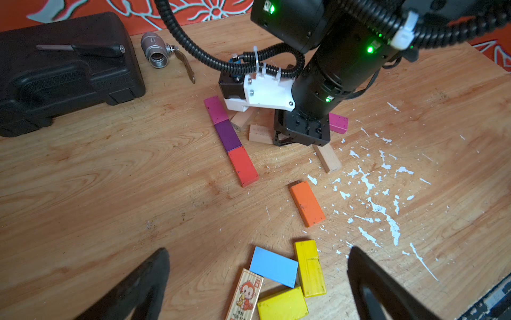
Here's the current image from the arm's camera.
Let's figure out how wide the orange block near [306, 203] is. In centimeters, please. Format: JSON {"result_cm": 3.3}
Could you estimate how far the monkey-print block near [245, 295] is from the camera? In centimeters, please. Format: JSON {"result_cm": 22.0}
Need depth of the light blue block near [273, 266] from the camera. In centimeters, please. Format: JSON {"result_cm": 23.5}
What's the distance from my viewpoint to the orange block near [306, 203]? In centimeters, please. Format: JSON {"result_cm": 27.2}
